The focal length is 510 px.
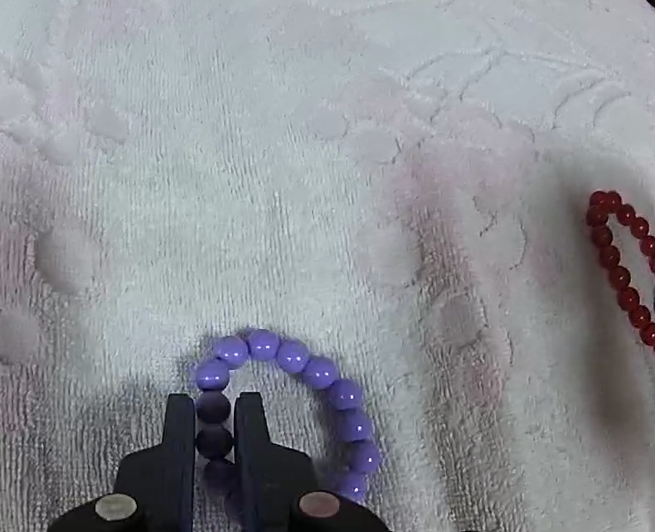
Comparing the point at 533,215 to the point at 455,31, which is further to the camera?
the point at 455,31

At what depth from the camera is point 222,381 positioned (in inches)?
4.91

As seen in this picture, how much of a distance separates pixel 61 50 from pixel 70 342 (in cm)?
12.3

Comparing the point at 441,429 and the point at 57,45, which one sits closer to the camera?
the point at 441,429

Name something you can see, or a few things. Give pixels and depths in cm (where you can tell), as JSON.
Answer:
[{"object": "purple bead bracelet", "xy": [289, 405]}, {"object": "pale pink embossed towel", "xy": [206, 82], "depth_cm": 17.4}]

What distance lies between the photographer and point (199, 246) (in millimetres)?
141

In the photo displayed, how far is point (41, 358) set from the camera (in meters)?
0.113

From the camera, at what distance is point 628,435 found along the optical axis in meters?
0.155

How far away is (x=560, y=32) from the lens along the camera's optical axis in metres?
0.299

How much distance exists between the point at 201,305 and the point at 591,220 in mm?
160

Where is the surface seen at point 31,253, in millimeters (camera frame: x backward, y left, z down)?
(-124, 81, -4)

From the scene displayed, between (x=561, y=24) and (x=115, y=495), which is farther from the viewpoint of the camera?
(x=561, y=24)

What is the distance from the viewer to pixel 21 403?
0.346 feet

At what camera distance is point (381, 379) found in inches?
5.48

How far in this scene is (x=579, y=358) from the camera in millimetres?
162

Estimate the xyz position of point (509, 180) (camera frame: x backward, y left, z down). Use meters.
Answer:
(-0.189, -0.073, -0.033)

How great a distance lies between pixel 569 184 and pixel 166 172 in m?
0.164

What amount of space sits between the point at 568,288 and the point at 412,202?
0.224ft
